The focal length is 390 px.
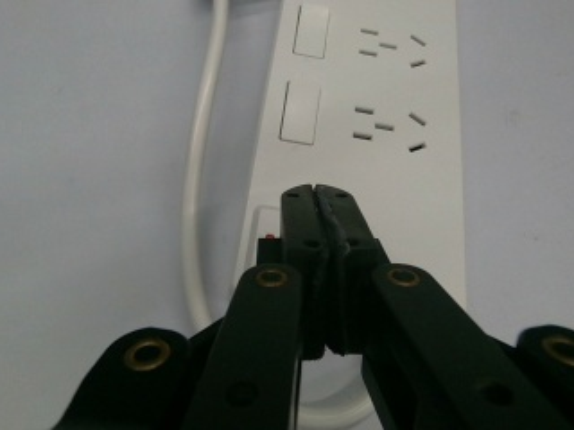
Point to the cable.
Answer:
[198, 169]

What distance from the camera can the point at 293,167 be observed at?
5.91 inches

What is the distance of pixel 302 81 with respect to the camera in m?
0.164

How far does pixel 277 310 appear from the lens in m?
0.067

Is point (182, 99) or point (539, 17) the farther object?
point (539, 17)

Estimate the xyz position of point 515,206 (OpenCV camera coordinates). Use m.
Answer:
(0.108, -0.004, 0.183)

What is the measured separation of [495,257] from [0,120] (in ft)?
0.746

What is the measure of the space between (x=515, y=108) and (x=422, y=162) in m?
0.087

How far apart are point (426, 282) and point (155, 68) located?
0.167m

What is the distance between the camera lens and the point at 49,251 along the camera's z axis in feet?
0.502

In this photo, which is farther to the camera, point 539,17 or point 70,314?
point 539,17

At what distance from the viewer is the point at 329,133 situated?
157 millimetres

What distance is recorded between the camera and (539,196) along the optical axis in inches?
7.34

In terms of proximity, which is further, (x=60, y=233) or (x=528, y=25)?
(x=528, y=25)

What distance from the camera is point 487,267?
0.560 feet

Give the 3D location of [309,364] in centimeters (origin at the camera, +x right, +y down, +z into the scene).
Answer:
(0.9, 5.7, 14.9)

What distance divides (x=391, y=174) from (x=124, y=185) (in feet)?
0.366

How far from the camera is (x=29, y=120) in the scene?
0.171m
